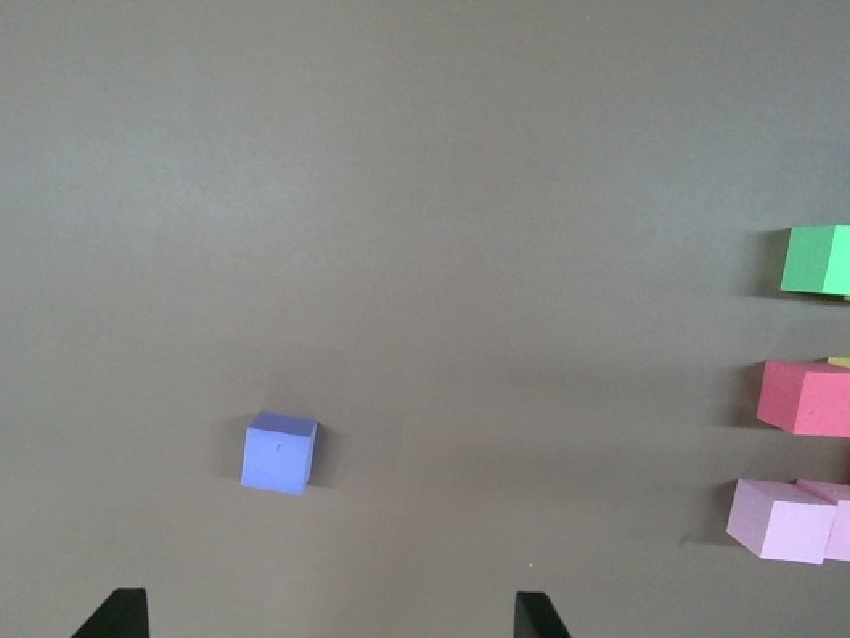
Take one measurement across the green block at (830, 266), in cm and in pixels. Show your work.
Actual size ≈ 5.8 cm
Edge pixels: (829, 292), (833, 225)
Size in the image = √((833 − 829)² + (292 − 225)²) = 67 px
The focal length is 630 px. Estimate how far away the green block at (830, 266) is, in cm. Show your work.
Distance = focal length × actual size / size in the image = 630 × 5.8 / 67 = 54.5 cm
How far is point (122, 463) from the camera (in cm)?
66.2
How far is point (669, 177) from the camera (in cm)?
58.5
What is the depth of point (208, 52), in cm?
57.9
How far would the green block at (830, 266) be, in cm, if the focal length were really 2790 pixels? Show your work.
Distance = focal length × actual size / size in the image = 2790 × 5.8 / 67 = 241.5 cm
